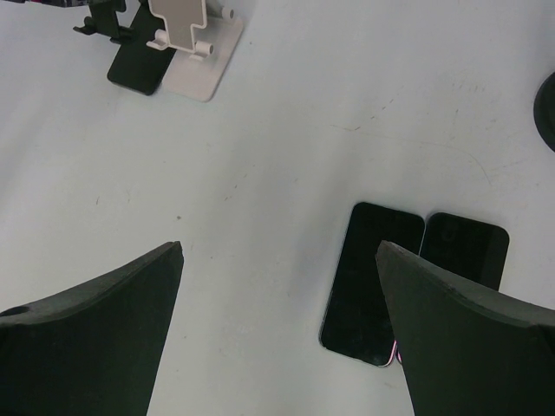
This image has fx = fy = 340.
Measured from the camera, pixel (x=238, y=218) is 35.8 cm away.
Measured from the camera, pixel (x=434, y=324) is 9.5 cm away.
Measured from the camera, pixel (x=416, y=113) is 34.5 cm away.
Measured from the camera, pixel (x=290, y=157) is 36.0 cm away.
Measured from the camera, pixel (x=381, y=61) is 36.1 cm away.
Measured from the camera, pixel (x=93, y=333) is 8.1 cm away.
